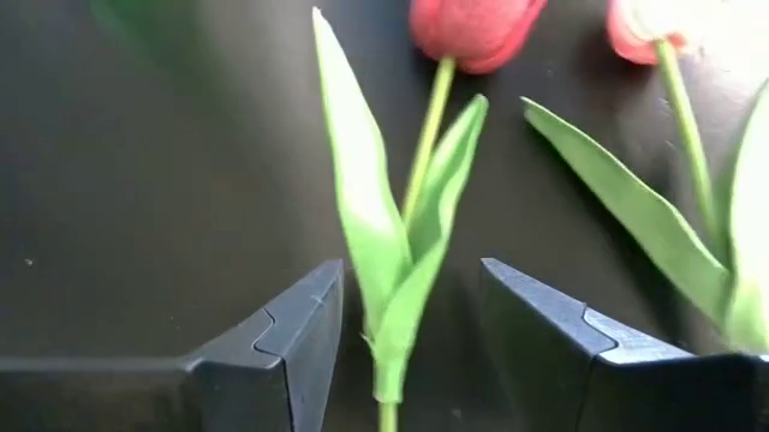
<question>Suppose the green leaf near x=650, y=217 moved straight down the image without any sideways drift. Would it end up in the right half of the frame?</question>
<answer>yes</answer>
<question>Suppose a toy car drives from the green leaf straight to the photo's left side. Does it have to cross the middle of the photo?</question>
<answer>yes</answer>
